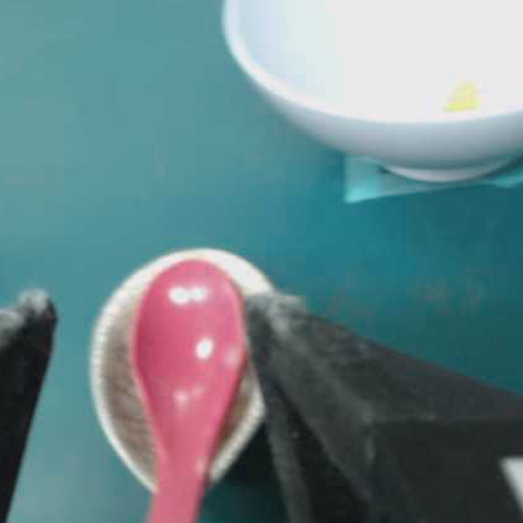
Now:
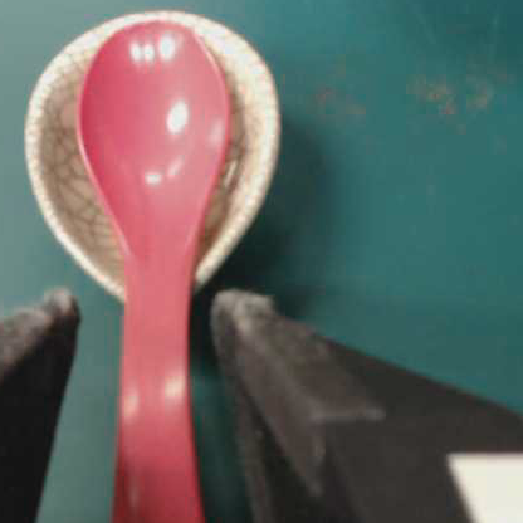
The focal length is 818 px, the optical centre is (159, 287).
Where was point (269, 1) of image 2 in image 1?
[300, 213]
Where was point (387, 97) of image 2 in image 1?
[393, 299]
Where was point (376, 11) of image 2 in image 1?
[389, 219]
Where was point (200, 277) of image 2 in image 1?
[217, 478]
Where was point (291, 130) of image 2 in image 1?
hidden
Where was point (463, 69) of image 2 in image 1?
[459, 270]
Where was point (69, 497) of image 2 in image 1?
out of view
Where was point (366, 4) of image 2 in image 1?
[381, 212]
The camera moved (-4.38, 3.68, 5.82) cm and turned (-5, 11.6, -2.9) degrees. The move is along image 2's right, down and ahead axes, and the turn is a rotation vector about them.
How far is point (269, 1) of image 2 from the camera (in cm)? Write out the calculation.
In image 1: (300, 213)
Lens distortion: small
Without the rotation = (300, 213) rotated by (5, -11.6, 2.9) degrees = (139, 145)
Shift in y = 145 − 1 = 144 px
Pixels from centre = 145 − 287 = -142 px
Depth = (focal length × move down − pixels from centre × move ahead) / shift = (818 × 3.68 − (-142) × 5.82) / 144 = (3010.24 − (-826.44)) / 144 = 3836.68 / 144 = 26.6 cm
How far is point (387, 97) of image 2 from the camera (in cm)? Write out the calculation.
In image 1: (393, 299)
Lens distortion: small
Without the rotation = (393, 299) rotated by (5, -11.6, 2.9) degrees = (223, 235)
Shift in x = 223 − 387 = -164 px
Pixels from centre = 223 − 159 = 64 px
Depth = (focal length × move right − pixels from centre × move ahead) / shift = (818 × (-4.38) − 64 × 5.82) / (-164) = (-3582.84 − 372.48) / (-164) = -3955.32 / (-164) = 24.1 cm
